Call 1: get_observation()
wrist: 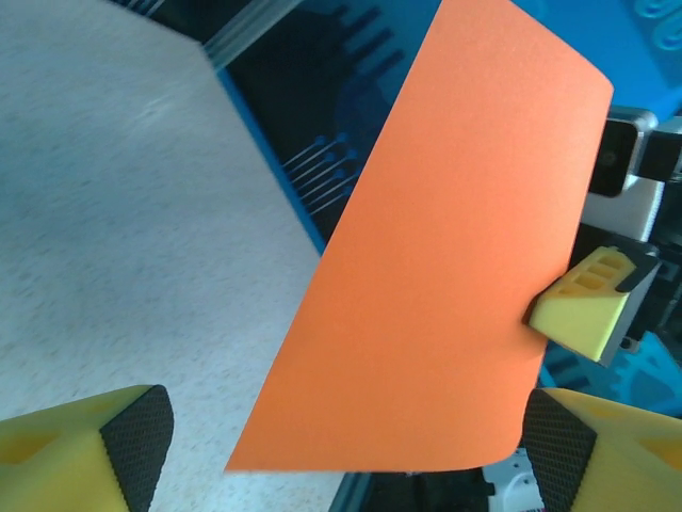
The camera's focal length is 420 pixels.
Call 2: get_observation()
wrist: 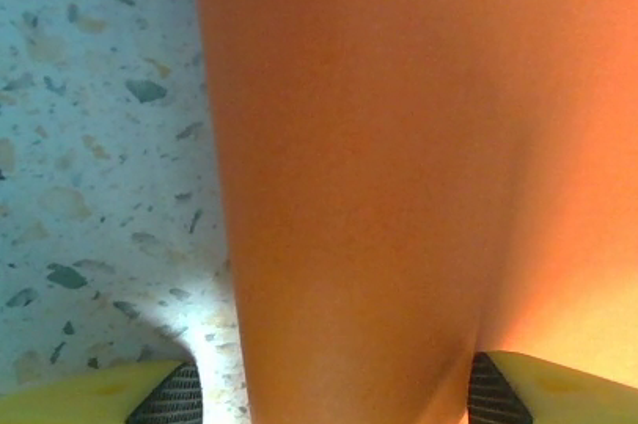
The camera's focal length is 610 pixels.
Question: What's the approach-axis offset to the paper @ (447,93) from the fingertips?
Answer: That'd be 0.9 cm.

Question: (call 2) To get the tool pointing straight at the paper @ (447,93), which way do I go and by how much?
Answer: The offset is 1.5 cm right and 4.3 cm up.

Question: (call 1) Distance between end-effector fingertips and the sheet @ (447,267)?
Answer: Close to 7.7 cm.

